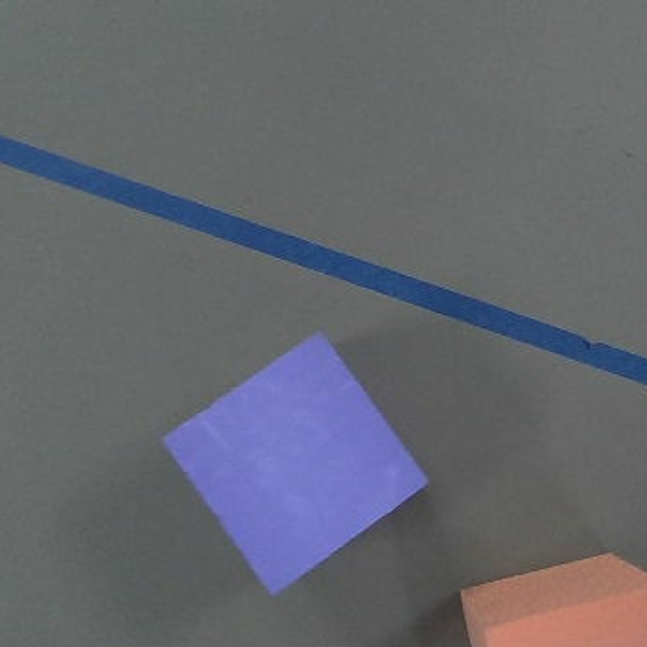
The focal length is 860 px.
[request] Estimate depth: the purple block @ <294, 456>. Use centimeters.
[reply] 26.7 centimeters
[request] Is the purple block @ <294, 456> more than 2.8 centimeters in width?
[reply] Yep
